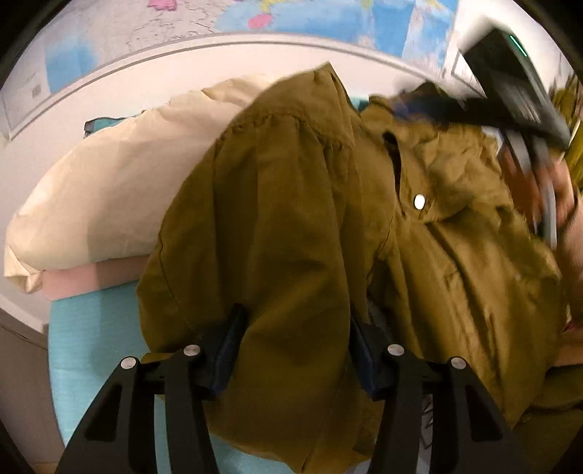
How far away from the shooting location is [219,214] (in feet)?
0.320

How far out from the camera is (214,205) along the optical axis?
0.315ft

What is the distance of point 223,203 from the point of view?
97 mm

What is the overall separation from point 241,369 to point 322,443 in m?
0.059

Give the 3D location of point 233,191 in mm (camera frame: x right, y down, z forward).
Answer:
(-27, -26, 96)

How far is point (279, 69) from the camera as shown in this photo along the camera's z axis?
0.903ft

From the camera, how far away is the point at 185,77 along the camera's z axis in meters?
0.236

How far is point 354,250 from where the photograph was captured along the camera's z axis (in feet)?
0.333

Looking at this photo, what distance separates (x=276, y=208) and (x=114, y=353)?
198mm

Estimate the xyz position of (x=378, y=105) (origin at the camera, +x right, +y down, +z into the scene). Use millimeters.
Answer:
(132, -225, 278)

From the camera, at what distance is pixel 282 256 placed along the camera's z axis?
3.47 inches

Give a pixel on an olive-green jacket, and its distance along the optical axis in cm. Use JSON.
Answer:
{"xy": [299, 226], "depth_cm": 8.7}

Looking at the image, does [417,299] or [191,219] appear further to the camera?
[417,299]

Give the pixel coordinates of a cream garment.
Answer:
[120, 190]

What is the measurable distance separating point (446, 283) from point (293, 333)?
0.149m

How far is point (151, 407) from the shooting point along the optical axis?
0.177 ft

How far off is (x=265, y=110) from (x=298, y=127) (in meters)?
0.019

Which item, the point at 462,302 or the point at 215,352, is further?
the point at 462,302
